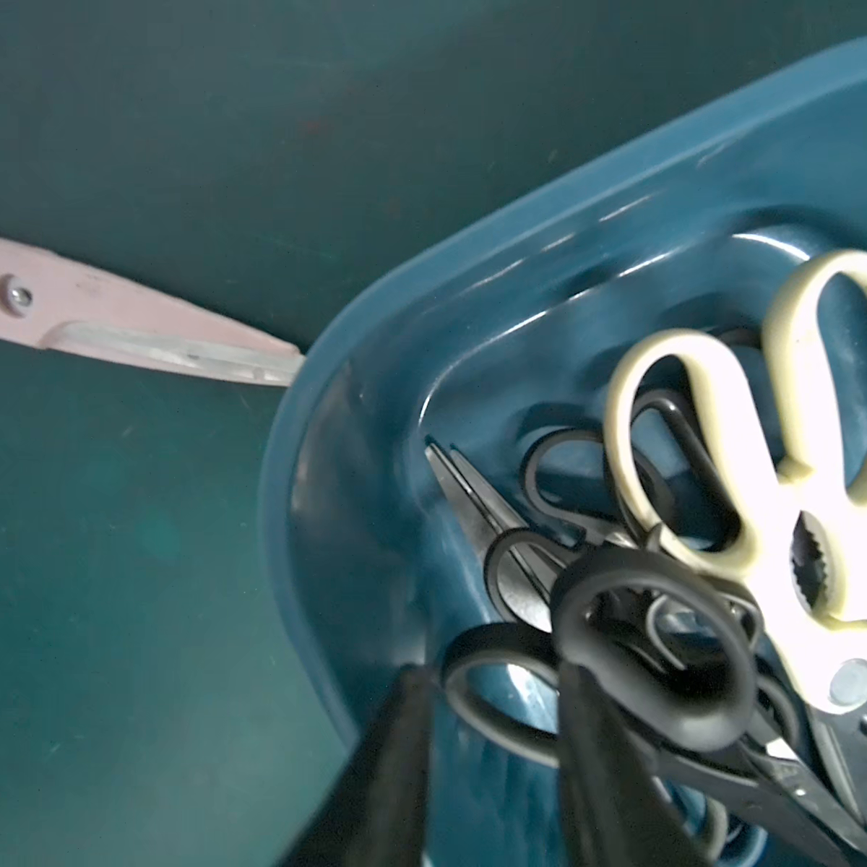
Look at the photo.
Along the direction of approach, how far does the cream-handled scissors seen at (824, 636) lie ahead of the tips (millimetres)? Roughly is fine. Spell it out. Thirty-one millimetres
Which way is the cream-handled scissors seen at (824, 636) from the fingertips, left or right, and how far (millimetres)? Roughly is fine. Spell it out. Right by eighty-nine millimetres
